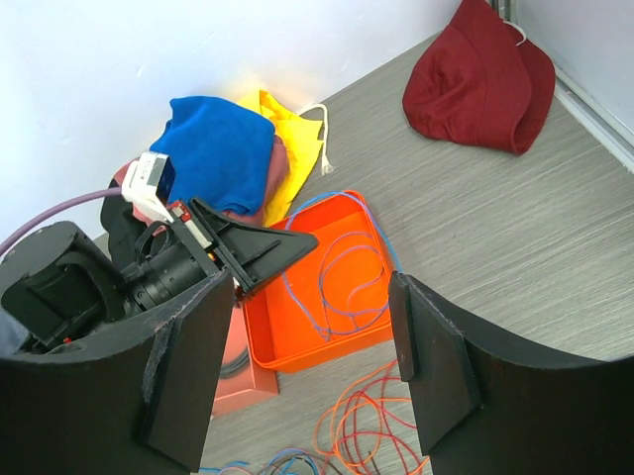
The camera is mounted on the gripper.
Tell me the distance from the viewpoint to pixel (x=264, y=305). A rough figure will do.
Its depth is about 53 centimeters.

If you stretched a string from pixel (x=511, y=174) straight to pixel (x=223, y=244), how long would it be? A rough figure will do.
About 36 centimeters apart.

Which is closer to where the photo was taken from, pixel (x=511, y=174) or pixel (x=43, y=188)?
Pixel (x=511, y=174).

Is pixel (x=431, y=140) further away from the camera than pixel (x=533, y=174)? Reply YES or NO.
YES

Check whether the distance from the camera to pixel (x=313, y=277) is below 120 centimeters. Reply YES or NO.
YES

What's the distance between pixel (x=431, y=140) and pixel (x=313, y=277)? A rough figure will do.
The distance is about 25 centimeters.

